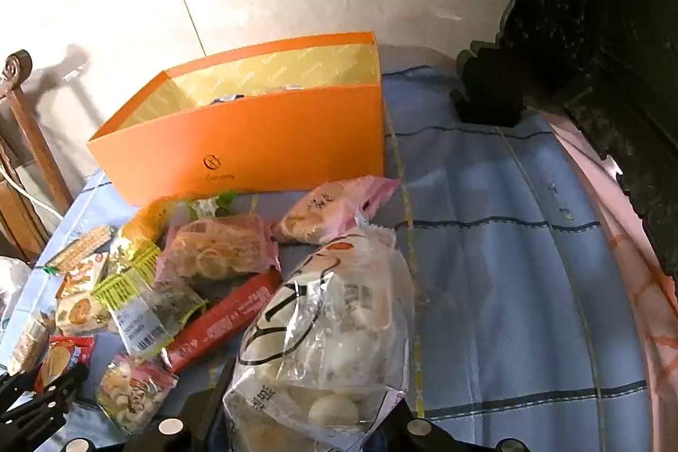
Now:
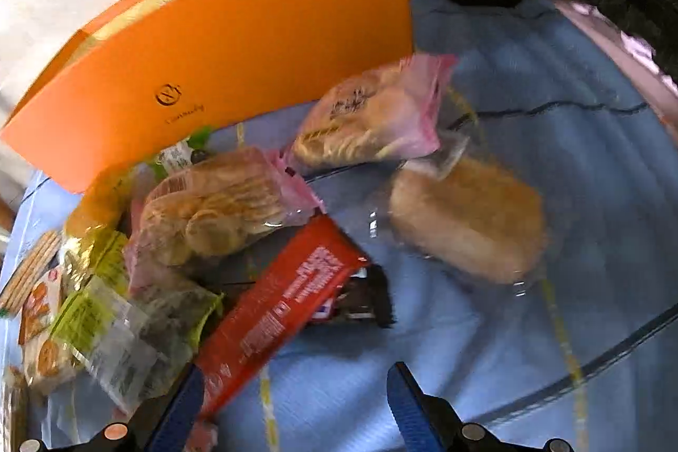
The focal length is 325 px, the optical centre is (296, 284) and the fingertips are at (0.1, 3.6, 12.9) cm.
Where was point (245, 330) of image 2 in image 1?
[212, 323]
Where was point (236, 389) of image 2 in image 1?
[197, 356]
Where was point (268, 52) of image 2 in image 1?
[281, 151]
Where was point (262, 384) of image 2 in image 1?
[215, 361]
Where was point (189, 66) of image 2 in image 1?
[229, 148]
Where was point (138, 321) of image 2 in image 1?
[153, 301]
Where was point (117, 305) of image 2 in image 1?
[143, 289]
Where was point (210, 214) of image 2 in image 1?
[213, 252]
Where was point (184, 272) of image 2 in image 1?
[189, 282]
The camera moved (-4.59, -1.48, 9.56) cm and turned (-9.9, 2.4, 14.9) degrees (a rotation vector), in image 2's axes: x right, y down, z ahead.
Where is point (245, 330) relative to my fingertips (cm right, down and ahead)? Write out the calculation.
In image 1: (212, 323)
Lens distortion: too large to triangulate
Estimated depth ≈ 13.8 cm
Right of the camera = (x - centre x) * depth / focal length = (245 - 296) * 13.8 / 325 = -2.2 cm
Down from the camera = (y - centre y) * depth / focal length = (330 - 284) * 13.8 / 325 = 2.0 cm
Offset = (right, down, depth) - fingertips = (-2.2, 2.0, 13.8) - (0.1, 3.6, 12.9) = (-2.3, -1.6, 0.9) cm
Between the fingers? maybe
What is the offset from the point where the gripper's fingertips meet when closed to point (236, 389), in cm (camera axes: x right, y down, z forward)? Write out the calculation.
In image 1: (197, 356)
Lens distortion: small
Corrected for the turn = (197, 356) rotated by (9.9, -2.4, -14.9) degrees = (200, 324)
Shift in y = 324 - 389 = -65 px
Pixels from centre = 324 - 284 = 40 px
Depth = (focal length * move down - pixels from centre * move ahead) / shift = (325 * (-1.48) - 40 * 9.56) / (-65) = (-481 - 382.4) / (-65) = -863.4 / (-65) = 13.3 cm
Right of the camera ≈ -2.6 cm
Down from the camera ≈ 4.5 cm
Offset = (right, down, depth) - fingertips = (-2.6, 4.5, 13.3) - (0.1, 3.6, 12.9) = (-2.7, 0.9, 0.4) cm
Between the fingers? maybe
